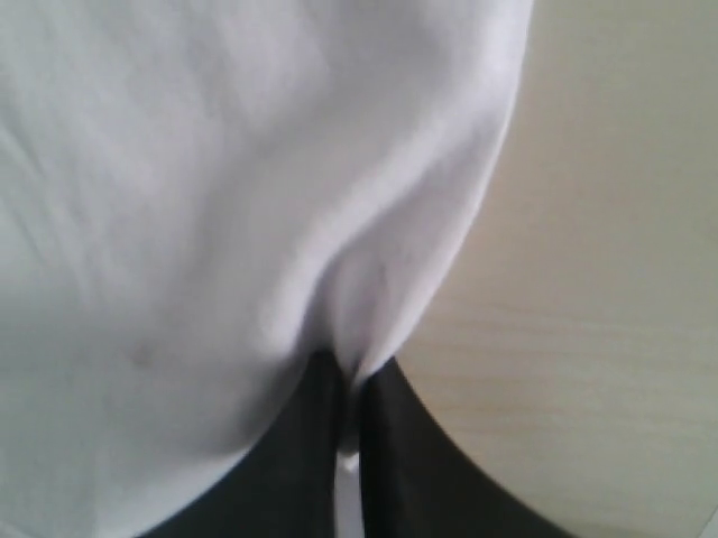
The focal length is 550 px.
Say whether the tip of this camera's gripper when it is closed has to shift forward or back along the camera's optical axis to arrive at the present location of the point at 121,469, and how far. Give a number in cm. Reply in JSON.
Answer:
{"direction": "forward", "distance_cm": 2.9}

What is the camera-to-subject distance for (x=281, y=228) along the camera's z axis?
0.107 m

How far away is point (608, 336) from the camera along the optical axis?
0.378ft

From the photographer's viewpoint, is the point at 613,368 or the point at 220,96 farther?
the point at 613,368

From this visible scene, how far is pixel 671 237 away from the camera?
101 mm

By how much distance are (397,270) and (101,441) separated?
0.094m

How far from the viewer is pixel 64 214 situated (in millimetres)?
111

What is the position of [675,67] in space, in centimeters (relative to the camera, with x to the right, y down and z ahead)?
(4.9, -2.7, 8.5)

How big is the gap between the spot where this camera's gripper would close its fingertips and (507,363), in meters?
0.034

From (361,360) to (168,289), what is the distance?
4.4cm

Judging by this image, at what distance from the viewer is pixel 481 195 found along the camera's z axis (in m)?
0.100

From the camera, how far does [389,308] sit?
11.4cm

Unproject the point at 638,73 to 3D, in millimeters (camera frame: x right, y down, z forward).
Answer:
(43, -27, 86)

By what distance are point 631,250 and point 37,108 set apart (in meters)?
0.110

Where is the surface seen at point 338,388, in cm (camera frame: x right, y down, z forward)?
(-0.3, 2.6, 9.9)

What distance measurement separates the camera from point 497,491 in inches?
2.75

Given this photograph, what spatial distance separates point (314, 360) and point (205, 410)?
0.136 ft

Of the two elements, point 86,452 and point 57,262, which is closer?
point 57,262

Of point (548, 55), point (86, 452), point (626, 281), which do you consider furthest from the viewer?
point (86, 452)

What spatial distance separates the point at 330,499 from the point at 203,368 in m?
0.068

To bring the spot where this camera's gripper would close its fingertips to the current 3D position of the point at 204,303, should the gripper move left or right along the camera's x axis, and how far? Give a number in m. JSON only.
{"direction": "left", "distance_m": 0.032}

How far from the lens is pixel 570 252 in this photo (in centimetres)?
10.5

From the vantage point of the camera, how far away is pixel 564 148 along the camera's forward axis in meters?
0.094

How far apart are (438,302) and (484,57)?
0.164 feet

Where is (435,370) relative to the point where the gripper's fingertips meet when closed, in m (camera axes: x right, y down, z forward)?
(0.019, -0.003, 0.006)

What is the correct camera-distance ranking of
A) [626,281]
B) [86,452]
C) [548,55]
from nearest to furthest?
[548,55] → [626,281] → [86,452]

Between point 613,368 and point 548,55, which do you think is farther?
point 613,368
